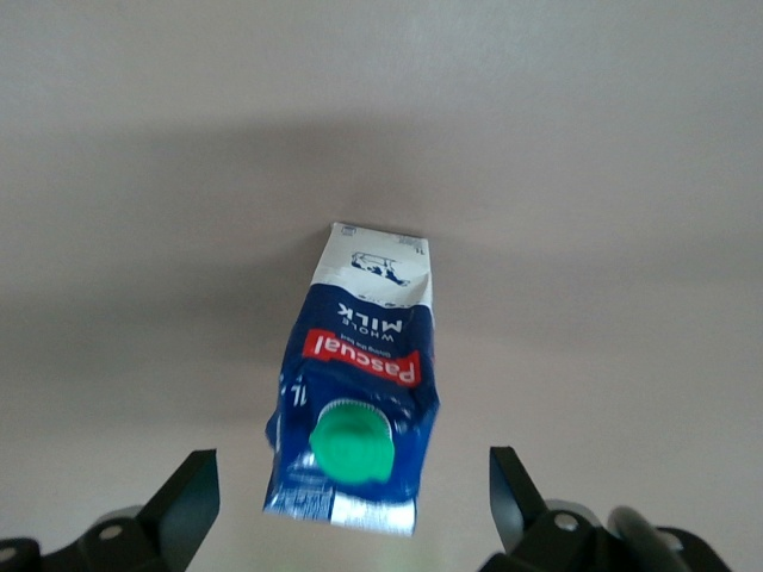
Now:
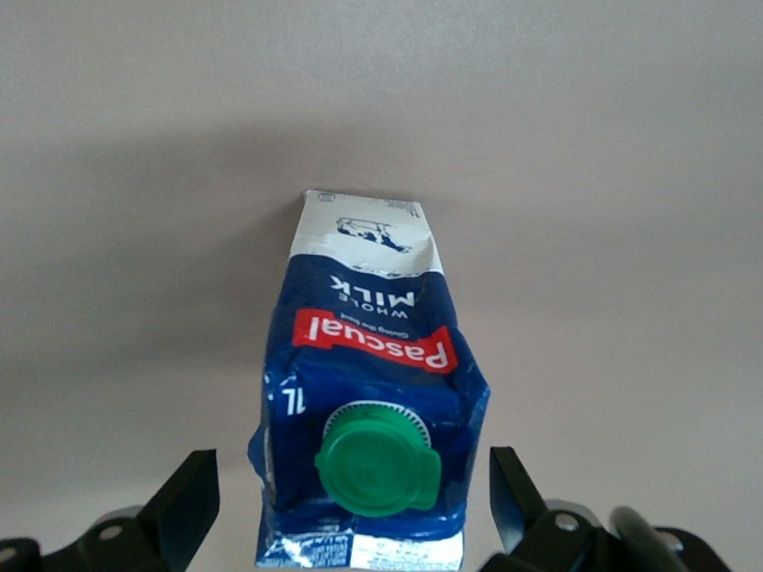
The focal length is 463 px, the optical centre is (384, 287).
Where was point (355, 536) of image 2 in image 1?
[335, 497]
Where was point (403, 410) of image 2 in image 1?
[374, 410]
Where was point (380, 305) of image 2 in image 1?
[374, 329]
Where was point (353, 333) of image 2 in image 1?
[347, 350]
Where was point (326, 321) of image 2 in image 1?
[328, 339]
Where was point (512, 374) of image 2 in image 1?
[502, 393]
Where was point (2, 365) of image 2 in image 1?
[78, 343]
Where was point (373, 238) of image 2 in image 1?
[379, 272]
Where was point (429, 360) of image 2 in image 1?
[402, 375]
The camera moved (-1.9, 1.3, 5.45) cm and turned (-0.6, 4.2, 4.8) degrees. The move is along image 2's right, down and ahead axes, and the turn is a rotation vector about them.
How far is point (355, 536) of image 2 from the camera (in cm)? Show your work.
Match in image 1: (335, 497)
Lens distortion: small
Without the rotation = (335, 497) rotated by (0.6, -4.2, -4.8) degrees = (318, 498)
Shift in y = 498 - 536 = -38 px
Pixels from centre = 498 - 287 = 211 px
Depth = (focal length × move down - pixels from centre × move ahead) / shift = (463 × 1.3 - 211 × 5.45) / (-38) = (601.9 - 1149.95) / (-38) = -548.05 / (-38) = 14.4 cm
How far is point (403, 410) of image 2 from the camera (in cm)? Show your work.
Match in image 1: (374, 410)
Lens distortion: small
Without the rotation = (374, 410) rotated by (0.6, -4.2, -4.8) degrees = (350, 407)
Shift in x = 350 - 403 = -53 px
Pixels from centre = 350 - 384 = -34 px
Depth = (focal length × move right - pixels from centre × move ahead) / shift = (463 × (-1.9) - (-34) × 5.45) / (-53) = (-879.7 - (-185.3)) / (-53) = -694.4 / (-53) = 13.1 cm
